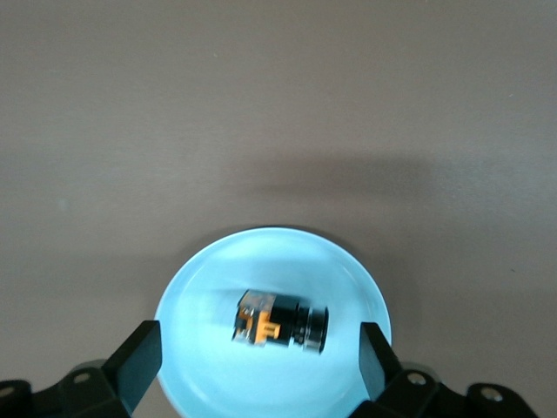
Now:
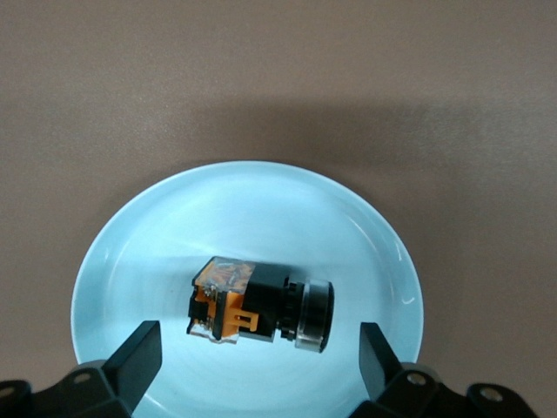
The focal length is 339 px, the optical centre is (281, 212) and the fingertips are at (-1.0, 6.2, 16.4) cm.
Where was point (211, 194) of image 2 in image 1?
[248, 247]
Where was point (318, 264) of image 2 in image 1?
[318, 294]
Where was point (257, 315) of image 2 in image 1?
[278, 327]
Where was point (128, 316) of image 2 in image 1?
[188, 329]
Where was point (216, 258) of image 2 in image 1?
[249, 290]
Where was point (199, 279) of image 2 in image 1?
[241, 302]
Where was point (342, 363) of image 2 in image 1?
[334, 367]
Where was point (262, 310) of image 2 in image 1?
[281, 323]
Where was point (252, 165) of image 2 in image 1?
[276, 230]
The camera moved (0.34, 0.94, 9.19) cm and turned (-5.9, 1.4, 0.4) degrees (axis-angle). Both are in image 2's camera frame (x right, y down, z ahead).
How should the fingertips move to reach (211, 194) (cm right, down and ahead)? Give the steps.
Same point in image 1: (248, 247)
Lens distortion: small
With the camera's turn undone = (248, 247) rotated by (5.9, -1.4, -0.4) degrees = (240, 212)
Shift in x = 240 - 211 = 29 px
Pixels from centre = 240 - 281 = -41 px
Depth = (focal length * move right - pixels from centre * move ahead) / shift = (339 * 0.34 - (-41) * 9.19) / 29 = (115.26 - (-376.79)) / 29 = 492.05 / 29 = 17.0 cm
Right of the camera = (x - centre x) * depth / focal length = (211 - 281) * 17.0 / 339 = -3.5 cm
Down from the camera = (y - centre y) * depth / focal length = (194 - 212) * 17.0 / 339 = -0.9 cm
From the fingertips = (right, down, depth) - fingertips = (-3.5, -0.9, 17.0) - (-1.0, 6.2, 16.4) = (-2.5, -7.1, 0.6) cm
Would the fingertips close on that exact spot? no
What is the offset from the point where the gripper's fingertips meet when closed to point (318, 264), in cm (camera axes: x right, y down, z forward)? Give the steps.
Same point in image 1: (318, 294)
Lens distortion: small
With the camera's turn undone = (318, 294) rotated by (5.9, -1.4, -0.4) degrees = (309, 257)
Shift in x = 309 - 318 = -9 px, too small to triangulate
Depth by eye: about 18.3 cm
Right of the camera = (x - centre x) * depth / focal length = (318 - 281) * 18.3 / 339 = 2.0 cm
Down from the camera = (y - centre y) * depth / focal length = (264 - 212) * 18.3 / 339 = 2.8 cm
From the fingertips = (right, down, depth) - fingertips = (2.0, 2.8, 18.3) - (-1.0, 6.2, 16.4) = (3.0, -3.4, 1.9) cm
Would the fingertips close on that exact spot? no
